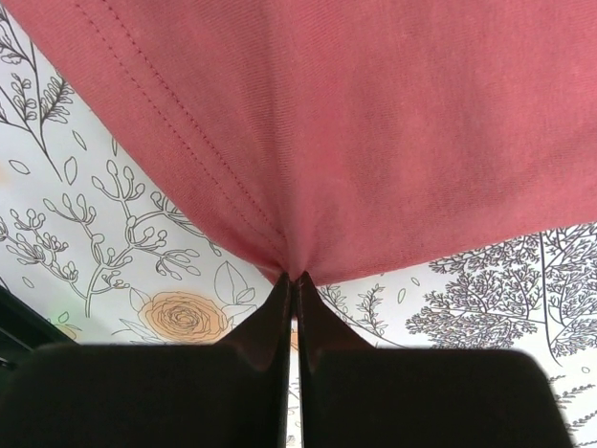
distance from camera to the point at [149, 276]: 15.4 centimeters
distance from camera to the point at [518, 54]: 9.5 centimeters
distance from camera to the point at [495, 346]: 17.5 centimeters
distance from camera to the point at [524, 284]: 14.9 centimeters
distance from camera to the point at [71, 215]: 13.6 centimeters
